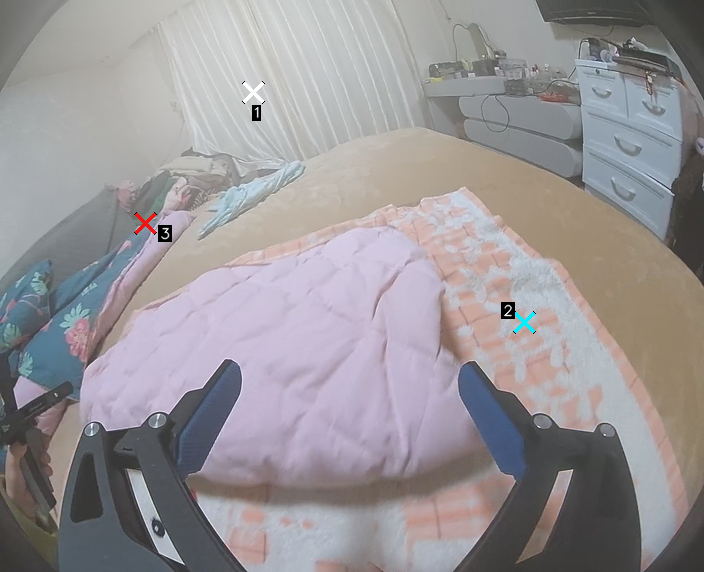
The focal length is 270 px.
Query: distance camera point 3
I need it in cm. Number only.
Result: 160.4
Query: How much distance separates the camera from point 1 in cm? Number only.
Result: 186.9
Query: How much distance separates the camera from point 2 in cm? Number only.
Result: 24.3
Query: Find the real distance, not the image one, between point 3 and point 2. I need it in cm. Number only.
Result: 229.4
